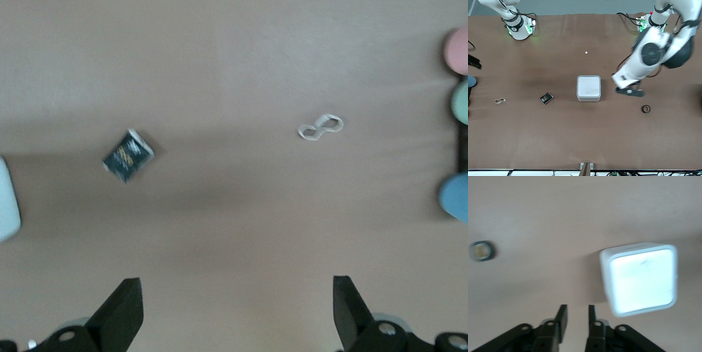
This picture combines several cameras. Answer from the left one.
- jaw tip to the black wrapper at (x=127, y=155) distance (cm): 42
